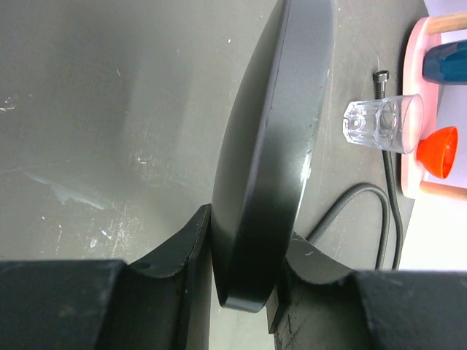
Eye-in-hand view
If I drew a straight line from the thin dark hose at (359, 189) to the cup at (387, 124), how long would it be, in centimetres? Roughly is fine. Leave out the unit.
16
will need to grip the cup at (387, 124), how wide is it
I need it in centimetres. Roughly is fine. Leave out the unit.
7
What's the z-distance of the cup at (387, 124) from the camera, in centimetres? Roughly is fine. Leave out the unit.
39
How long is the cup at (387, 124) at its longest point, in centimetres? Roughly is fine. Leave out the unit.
11
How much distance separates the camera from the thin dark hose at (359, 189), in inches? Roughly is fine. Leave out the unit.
20
